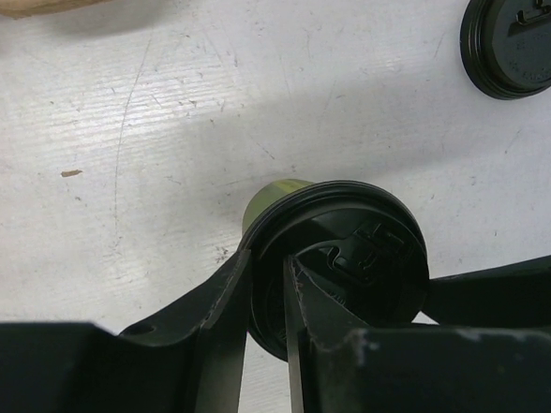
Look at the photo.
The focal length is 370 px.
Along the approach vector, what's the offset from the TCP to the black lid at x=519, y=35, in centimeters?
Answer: 17.8
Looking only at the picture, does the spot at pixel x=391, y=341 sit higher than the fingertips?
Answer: no
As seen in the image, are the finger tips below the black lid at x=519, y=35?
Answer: yes
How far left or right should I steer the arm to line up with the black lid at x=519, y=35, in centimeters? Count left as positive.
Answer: -16.8
